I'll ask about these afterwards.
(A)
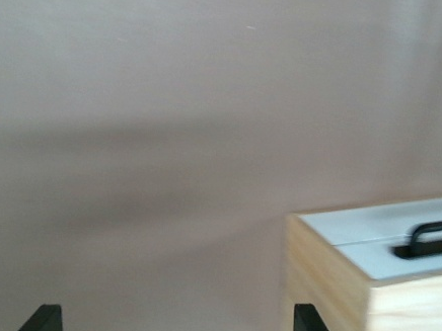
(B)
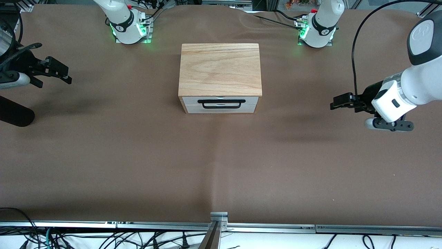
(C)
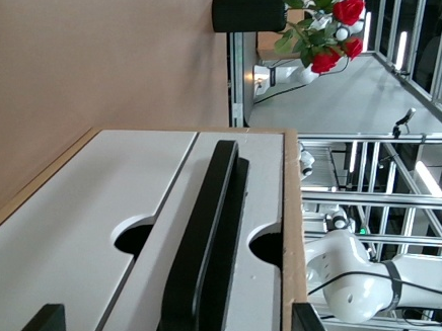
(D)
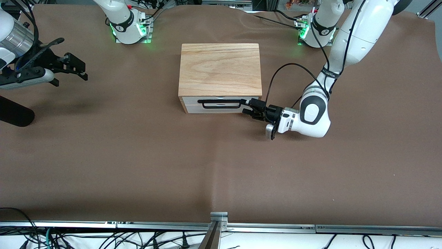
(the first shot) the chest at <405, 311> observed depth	41 centimeters.
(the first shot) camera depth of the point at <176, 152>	51 centimeters.
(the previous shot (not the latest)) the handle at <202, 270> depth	17 centimeters.
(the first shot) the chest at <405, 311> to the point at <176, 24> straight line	41 centimeters.
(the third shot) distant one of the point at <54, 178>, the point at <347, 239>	The point at <347, 239>.
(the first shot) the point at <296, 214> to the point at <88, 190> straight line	30 centimeters.
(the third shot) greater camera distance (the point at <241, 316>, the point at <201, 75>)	The point at <201, 75>.
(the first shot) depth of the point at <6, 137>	45 centimeters.
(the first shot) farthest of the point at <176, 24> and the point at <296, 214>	The point at <296, 214>.
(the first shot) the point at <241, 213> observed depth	56 centimeters.
